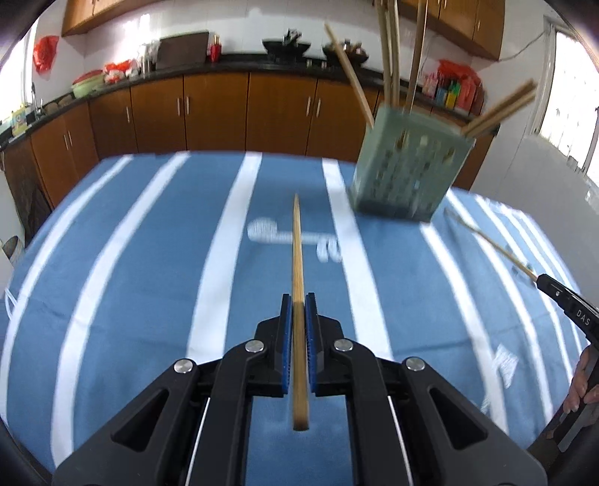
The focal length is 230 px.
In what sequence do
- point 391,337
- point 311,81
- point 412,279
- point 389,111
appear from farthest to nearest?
point 311,81
point 412,279
point 389,111
point 391,337

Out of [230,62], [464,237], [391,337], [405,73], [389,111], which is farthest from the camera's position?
[405,73]

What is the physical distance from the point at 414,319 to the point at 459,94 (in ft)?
6.78

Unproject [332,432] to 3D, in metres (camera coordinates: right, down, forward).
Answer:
(0.023, 0.128, 0.114)

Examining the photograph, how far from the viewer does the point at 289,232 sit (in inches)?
9.78

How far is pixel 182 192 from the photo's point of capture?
0.28 meters

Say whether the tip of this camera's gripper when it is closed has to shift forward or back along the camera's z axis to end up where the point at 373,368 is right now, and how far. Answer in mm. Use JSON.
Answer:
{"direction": "back", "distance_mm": 68}

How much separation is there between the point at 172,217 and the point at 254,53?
5.634ft

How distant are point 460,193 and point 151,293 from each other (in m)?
0.58

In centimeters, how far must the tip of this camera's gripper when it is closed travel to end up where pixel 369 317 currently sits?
8.7

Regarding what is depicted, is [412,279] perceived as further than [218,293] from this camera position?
Yes

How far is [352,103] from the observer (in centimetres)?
115.4

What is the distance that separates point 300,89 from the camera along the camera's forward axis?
1077 millimetres

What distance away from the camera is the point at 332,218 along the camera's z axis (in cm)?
27.6

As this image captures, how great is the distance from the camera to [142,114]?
39.42 inches

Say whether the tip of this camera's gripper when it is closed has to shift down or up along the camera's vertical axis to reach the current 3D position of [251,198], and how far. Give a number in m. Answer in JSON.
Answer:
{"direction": "up", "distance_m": 0.091}

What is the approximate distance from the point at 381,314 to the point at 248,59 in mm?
1824

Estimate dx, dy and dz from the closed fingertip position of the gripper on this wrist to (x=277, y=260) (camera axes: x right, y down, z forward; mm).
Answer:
(-20, -18, 87)

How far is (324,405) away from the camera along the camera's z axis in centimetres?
12.9

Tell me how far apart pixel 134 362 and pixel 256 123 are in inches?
52.57

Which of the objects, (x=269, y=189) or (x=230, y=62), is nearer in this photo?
(x=269, y=189)

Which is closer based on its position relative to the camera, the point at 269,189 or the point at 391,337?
the point at 391,337

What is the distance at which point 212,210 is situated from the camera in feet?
0.84

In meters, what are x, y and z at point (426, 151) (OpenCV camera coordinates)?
(0.147, -0.105, 0.222)

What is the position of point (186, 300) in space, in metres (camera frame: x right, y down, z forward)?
(-0.094, 0.048, 0.172)

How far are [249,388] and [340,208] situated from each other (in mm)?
260

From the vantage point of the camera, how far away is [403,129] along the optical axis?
0.674 feet
